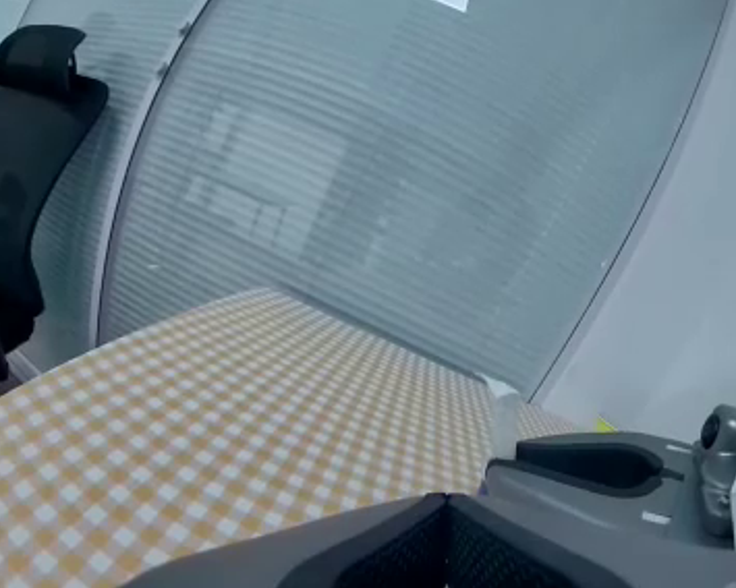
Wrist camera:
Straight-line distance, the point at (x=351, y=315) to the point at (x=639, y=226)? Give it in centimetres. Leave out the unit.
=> 62.5
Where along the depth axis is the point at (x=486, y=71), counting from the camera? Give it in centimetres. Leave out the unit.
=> 52.7
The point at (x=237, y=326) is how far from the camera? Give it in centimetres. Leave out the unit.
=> 40.1
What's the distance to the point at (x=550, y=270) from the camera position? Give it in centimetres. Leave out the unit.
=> 55.4
